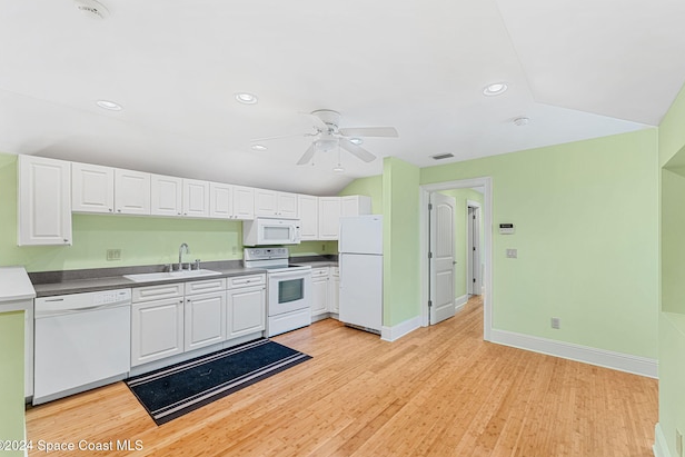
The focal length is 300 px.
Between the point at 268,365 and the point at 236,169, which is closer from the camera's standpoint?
the point at 268,365

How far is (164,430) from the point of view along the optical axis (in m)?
2.16

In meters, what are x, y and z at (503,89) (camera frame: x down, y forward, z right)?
(-1.02, 2.16, 1.19)

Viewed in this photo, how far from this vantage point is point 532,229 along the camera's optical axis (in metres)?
3.61

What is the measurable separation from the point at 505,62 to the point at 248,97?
6.04 ft

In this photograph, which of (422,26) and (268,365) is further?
(268,365)

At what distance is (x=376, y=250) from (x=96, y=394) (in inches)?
130

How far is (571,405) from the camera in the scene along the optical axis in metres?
2.44

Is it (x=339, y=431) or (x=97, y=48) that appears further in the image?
(x=339, y=431)

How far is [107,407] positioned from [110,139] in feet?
8.25

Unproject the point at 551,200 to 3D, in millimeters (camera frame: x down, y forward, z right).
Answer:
(-331, 3485, 2495)

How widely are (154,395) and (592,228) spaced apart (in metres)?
4.73

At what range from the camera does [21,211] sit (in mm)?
2699

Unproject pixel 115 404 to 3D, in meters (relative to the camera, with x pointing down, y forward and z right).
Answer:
(1.49, 2.53, -1.92)

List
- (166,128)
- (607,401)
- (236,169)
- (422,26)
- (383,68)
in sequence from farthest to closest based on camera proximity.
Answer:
(236,169) → (166,128) → (607,401) → (383,68) → (422,26)

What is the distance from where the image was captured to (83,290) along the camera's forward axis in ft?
8.82

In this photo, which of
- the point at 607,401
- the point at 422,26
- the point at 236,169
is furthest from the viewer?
the point at 236,169

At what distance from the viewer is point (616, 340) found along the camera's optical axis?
10.0 feet

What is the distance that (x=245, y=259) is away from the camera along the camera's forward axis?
4555 millimetres

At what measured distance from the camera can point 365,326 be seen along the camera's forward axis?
14.0 ft

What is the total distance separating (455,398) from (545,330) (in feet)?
5.75

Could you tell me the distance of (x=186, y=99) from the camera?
241 centimetres

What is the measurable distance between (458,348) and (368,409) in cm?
177
